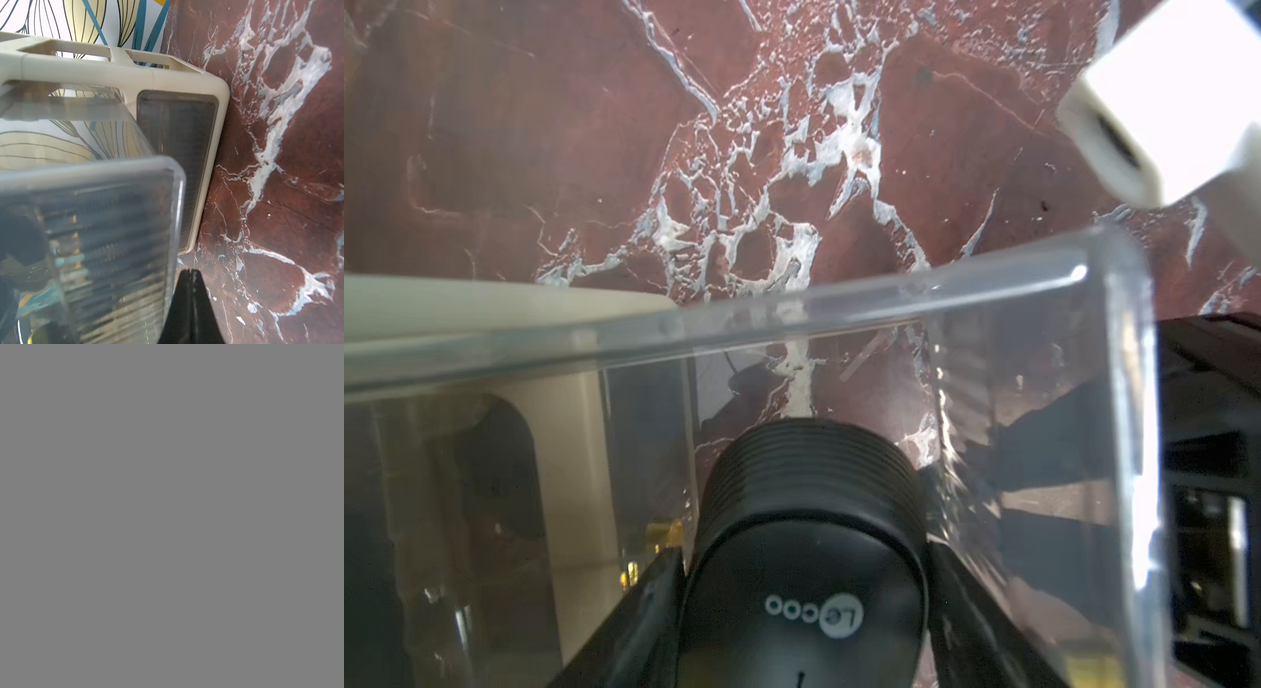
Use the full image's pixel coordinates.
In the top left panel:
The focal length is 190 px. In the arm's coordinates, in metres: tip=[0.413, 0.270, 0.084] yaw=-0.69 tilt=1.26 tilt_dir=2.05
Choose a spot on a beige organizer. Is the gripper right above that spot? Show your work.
Beige organizer: at (186, 77)
Spot straight below the gripper: (295, 255)
Error right in the image ≈ -0.056 m
Error up in the image ≈ 0.111 m
Image right, in the arm's axes = (cos(yaw), sin(yaw)) = (cos(-0.69), sin(-0.69)) = (0.771, -0.637)
Image up, in the arm's axes = (-sin(yaw), cos(yaw)) = (0.637, 0.771)
Move = error right × image right + error up × image up = -0.056 × (0.771, -0.637) + 0.111 × (0.637, 0.771) = (0.028, 0.121) m
Goal = tip + move = (0.413, 0.270) + (0.028, 0.121) = (0.441, 0.391) m
Length of the move = √(0.028² + 0.121²) = 0.124 m
Lined up (within 0.02 m)? 0.124 ≥ 0.02, so no
